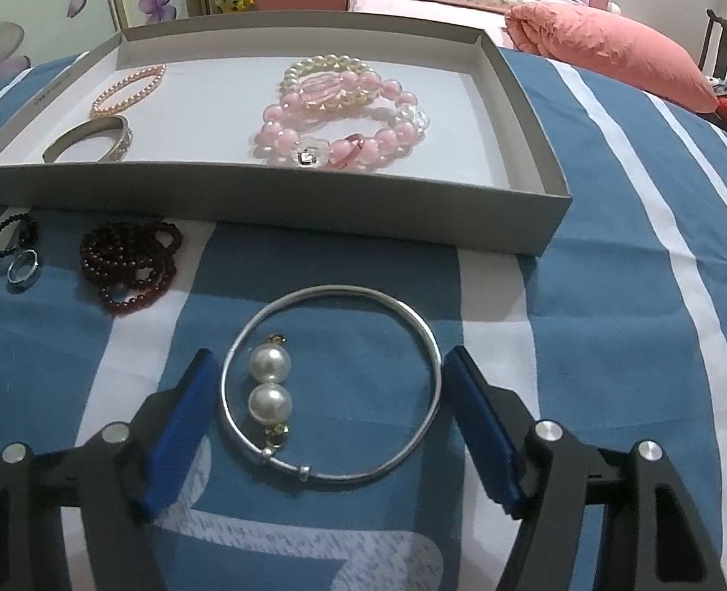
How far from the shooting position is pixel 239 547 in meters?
0.091

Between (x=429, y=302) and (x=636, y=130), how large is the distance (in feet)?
0.875

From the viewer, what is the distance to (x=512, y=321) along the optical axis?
138 mm

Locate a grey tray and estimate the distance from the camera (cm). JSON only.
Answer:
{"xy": [271, 203], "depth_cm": 13.9}

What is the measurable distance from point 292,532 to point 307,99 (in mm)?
202

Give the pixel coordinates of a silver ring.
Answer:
[23, 269]

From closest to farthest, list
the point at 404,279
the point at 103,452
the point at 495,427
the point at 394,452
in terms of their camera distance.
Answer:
the point at 103,452 → the point at 495,427 → the point at 394,452 → the point at 404,279

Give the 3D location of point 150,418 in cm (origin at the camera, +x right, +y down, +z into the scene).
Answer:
(-4.9, 3.0, 7.6)

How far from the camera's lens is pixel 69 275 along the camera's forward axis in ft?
0.440

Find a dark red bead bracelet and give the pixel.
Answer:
(128,257)

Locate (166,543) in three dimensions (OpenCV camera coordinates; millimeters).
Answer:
(-57, 77, 87)

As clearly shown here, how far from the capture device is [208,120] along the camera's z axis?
0.198 metres

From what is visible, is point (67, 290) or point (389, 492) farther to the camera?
point (67, 290)

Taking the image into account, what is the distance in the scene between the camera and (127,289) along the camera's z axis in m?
0.132

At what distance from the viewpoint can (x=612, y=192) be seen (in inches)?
7.35

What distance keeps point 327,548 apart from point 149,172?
0.146 meters

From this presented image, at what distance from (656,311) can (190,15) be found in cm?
226.7

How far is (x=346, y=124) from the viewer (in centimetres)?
19.7

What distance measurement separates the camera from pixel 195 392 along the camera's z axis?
3.66 inches

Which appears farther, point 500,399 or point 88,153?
point 88,153
